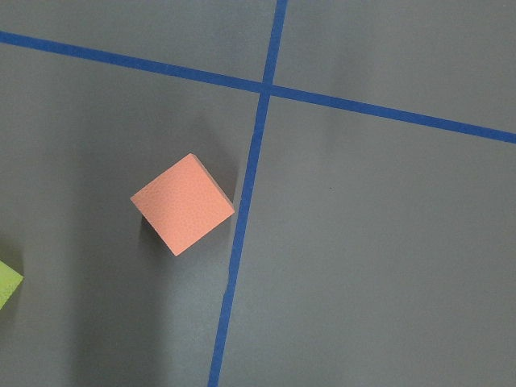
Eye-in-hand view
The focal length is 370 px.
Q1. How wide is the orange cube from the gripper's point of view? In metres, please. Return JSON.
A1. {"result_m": 0.062}

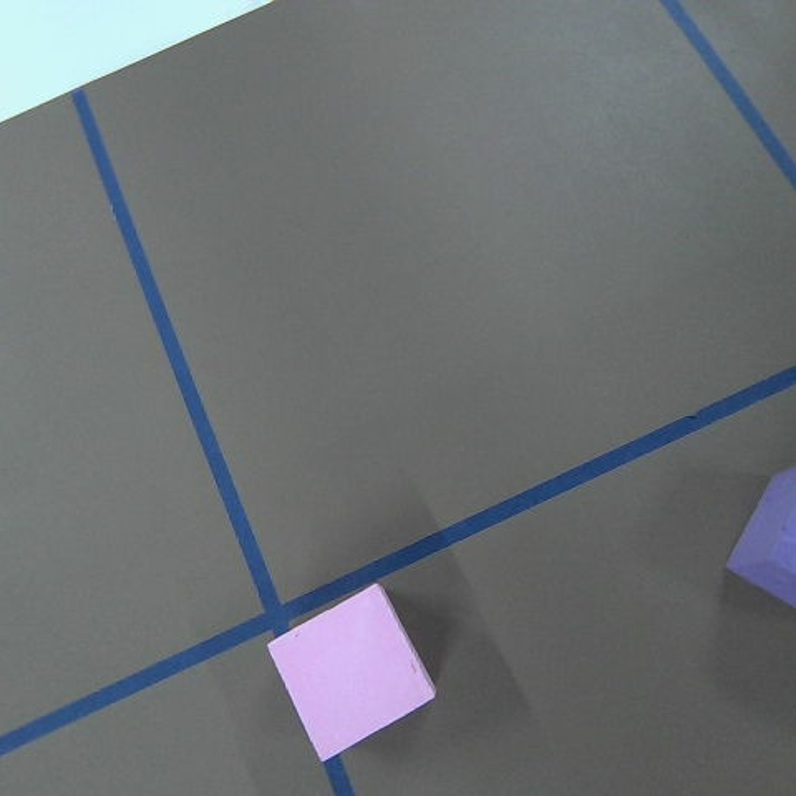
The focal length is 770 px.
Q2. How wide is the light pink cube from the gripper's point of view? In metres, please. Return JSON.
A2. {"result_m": 0.064}

